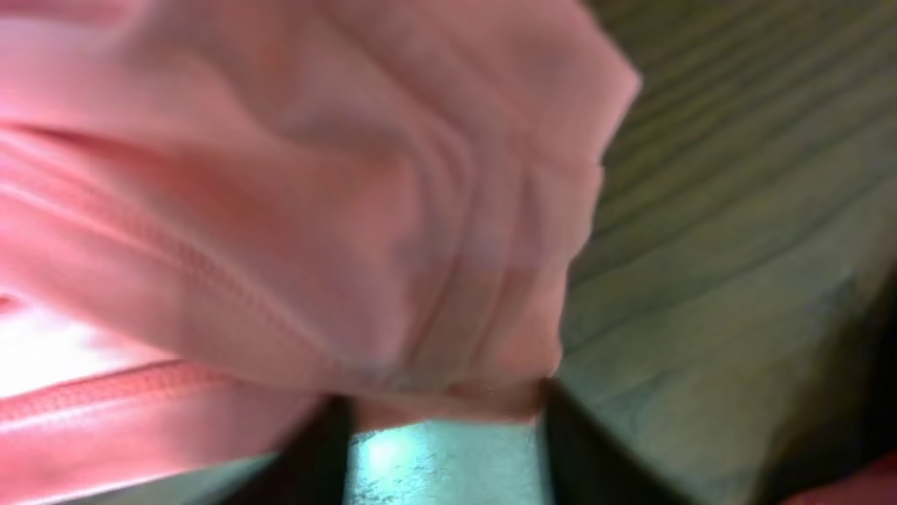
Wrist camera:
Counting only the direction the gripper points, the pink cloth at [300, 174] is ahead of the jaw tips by 1.9 cm.
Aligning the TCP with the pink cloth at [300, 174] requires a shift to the left.
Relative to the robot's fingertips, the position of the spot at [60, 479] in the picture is lower.
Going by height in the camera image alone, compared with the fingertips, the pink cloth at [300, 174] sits higher.
